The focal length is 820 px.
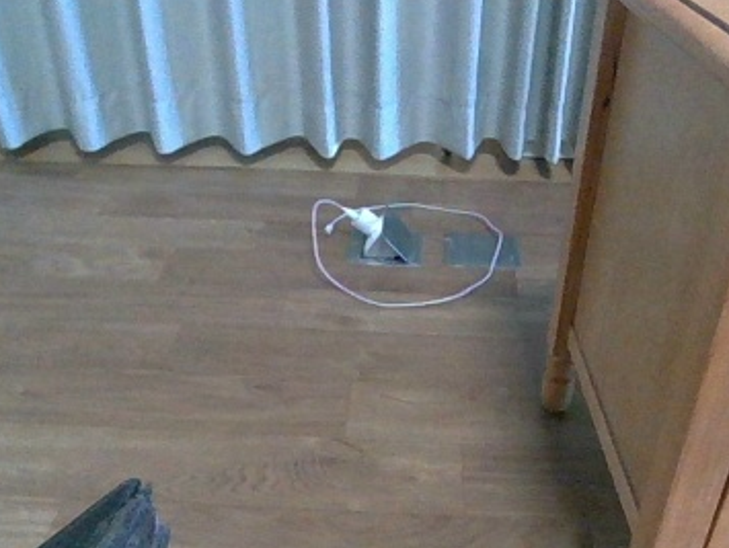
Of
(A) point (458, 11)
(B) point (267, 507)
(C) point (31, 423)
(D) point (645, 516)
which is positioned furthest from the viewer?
(A) point (458, 11)

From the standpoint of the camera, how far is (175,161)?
5.498 feet

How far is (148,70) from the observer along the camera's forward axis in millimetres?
1547

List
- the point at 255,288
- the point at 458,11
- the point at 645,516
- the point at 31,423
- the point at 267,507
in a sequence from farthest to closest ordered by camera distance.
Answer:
1. the point at 458,11
2. the point at 255,288
3. the point at 31,423
4. the point at 267,507
5. the point at 645,516

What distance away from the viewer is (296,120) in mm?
1632

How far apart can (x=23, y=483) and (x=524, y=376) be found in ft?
1.988

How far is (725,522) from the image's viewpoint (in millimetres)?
544

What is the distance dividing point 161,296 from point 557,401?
1.956 feet

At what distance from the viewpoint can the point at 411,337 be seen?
1.126 meters

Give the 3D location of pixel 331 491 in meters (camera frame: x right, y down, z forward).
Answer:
(-0.035, 0.234, 0.866)

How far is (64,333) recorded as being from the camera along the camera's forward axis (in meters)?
1.129

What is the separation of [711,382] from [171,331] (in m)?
0.808

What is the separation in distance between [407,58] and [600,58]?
85.7cm

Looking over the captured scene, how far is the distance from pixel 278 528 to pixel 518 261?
66.9 centimetres

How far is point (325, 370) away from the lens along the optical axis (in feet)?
3.468

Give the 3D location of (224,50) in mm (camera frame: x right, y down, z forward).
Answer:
(-253, -405, 1549)

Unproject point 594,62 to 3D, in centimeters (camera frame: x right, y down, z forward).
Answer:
(20.6, -18.8, 74.0)

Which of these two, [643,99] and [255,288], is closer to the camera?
[643,99]

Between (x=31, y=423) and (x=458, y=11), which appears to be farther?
(x=458, y=11)

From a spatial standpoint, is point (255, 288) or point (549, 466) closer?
point (549, 466)

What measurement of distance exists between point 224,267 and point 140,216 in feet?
0.799

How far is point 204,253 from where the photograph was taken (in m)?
1.338

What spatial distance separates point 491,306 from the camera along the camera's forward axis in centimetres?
120.1
